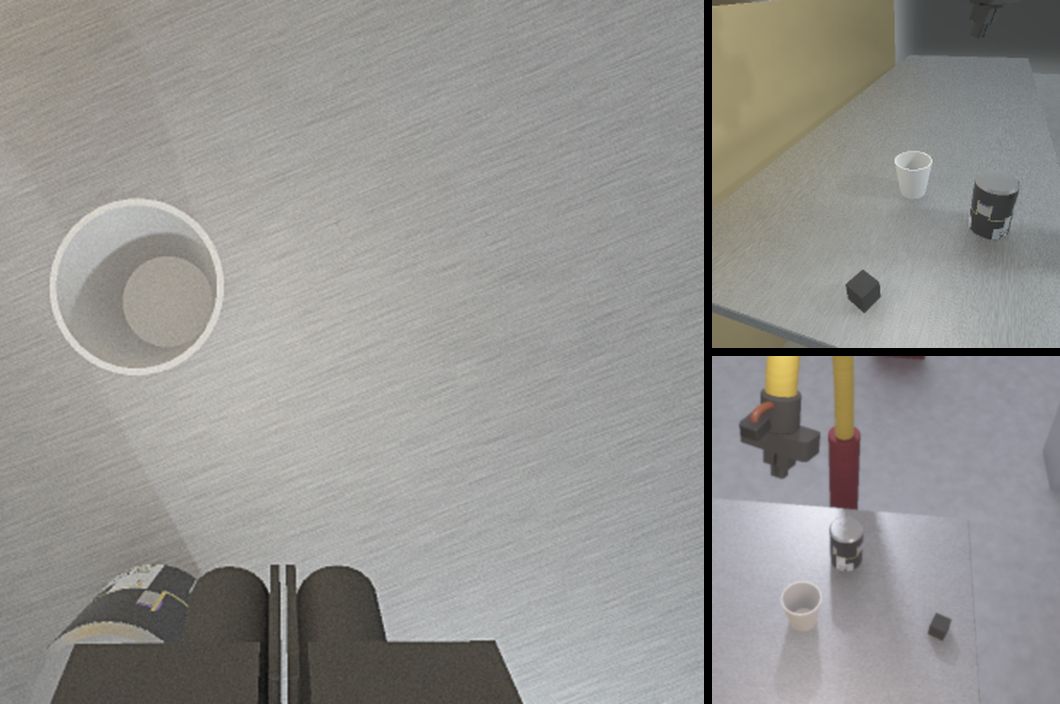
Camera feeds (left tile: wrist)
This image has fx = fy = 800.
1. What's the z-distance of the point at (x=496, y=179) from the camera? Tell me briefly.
44.7 centimetres from the camera.
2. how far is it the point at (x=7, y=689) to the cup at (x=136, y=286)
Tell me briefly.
Somewhere around 23.9 centimetres.
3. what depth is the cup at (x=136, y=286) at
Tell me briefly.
Looks like 43.1 centimetres.
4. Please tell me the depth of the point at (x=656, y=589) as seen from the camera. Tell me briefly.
Somewhere near 44.6 centimetres.
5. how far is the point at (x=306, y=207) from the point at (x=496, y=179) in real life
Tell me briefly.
Approximately 10.4 centimetres.
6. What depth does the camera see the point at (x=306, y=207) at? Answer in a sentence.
Its depth is about 44.1 centimetres.
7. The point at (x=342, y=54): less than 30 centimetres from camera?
no
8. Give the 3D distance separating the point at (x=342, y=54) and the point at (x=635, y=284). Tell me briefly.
Straight line: 20.2 centimetres.
